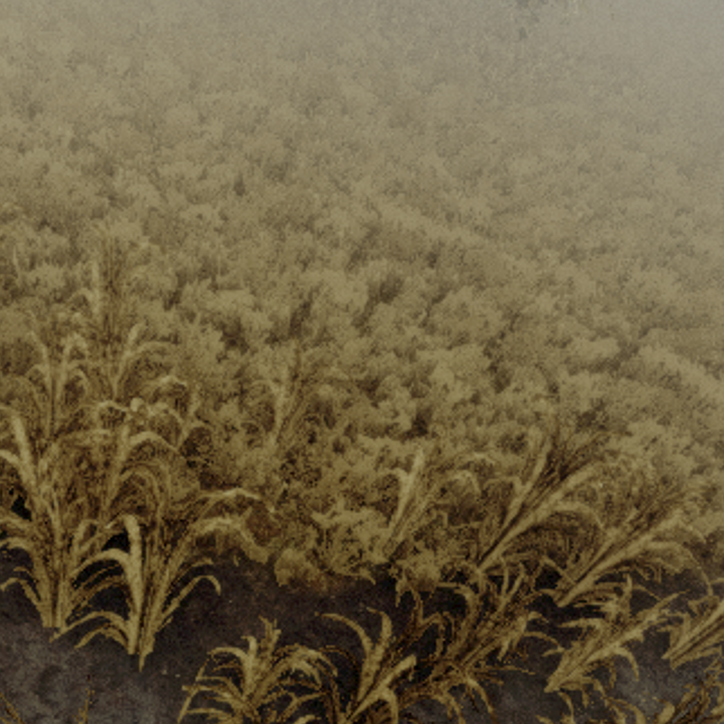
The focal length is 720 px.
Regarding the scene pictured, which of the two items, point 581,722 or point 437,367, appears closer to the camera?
point 581,722

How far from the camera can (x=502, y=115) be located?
52.3ft

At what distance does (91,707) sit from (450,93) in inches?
570

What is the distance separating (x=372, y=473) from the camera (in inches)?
259

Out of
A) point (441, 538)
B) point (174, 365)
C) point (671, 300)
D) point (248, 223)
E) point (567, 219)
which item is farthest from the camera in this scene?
point (567, 219)

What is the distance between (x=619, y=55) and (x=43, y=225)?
20.2m

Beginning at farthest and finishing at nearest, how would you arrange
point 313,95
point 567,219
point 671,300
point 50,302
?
point 313,95, point 567,219, point 671,300, point 50,302

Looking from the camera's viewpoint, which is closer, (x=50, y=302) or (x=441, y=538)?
(x=441, y=538)

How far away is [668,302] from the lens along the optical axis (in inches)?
444

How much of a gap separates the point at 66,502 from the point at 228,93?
9327 mm

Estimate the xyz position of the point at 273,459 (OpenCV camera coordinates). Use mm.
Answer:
(-820, 889, 6317)

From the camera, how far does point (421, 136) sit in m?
14.3

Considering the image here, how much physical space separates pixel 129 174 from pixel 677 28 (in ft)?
87.0

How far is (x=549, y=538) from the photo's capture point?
6775 mm

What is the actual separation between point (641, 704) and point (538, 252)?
7.11 metres

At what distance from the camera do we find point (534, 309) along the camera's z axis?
977 cm

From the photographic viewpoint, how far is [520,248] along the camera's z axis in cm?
1133

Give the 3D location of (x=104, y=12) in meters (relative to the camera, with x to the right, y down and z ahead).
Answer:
(-5.36, -7.06, 14.99)

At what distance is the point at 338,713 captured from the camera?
4614 mm

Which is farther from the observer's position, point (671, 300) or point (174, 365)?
point (671, 300)

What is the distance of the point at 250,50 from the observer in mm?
14925

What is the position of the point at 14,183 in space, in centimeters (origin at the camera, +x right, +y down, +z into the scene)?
(-414, -211, 826)

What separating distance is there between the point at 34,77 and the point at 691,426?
10.2m
